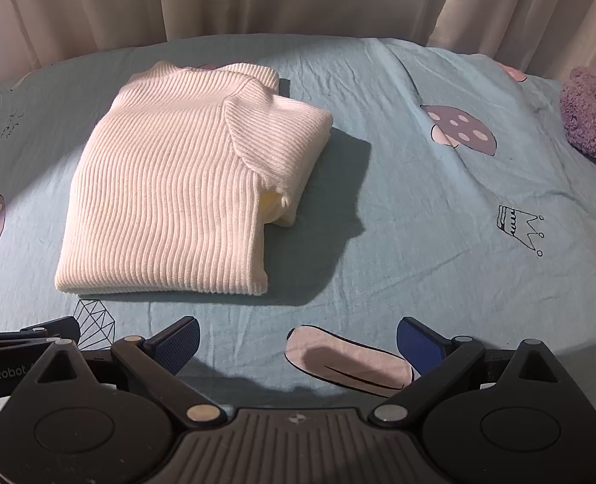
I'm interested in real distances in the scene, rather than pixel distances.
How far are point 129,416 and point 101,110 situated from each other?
1.390 feet

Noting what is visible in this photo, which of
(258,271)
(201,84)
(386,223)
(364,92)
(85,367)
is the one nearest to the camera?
(85,367)

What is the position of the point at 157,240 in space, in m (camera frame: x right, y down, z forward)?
(-0.094, -0.001, 0.199)

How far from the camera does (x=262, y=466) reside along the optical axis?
0.04 m

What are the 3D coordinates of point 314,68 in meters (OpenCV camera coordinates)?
(0.022, -0.226, 0.370)

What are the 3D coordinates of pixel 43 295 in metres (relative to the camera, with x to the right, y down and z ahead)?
(-0.227, 0.046, 0.214)

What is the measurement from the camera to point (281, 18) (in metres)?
0.48

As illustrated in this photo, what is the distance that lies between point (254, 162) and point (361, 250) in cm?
10.3

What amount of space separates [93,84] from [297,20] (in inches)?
14.71

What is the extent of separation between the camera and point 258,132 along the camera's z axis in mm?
230

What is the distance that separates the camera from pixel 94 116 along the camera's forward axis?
33.2cm

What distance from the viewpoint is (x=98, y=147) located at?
0.744 feet

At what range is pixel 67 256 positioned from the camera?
0.651 feet

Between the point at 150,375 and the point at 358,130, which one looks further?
the point at 358,130

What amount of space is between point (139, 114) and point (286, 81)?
0.18m

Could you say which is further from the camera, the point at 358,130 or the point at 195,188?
the point at 358,130

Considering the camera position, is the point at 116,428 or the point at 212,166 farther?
the point at 212,166

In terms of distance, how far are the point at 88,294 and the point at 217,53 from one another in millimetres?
367

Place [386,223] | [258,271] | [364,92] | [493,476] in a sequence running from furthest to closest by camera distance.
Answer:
[364,92]
[386,223]
[258,271]
[493,476]

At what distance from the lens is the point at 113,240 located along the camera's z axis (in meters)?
0.20

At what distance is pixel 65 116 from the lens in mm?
339

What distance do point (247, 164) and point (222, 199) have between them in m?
0.03

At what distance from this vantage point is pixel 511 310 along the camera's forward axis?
212 mm
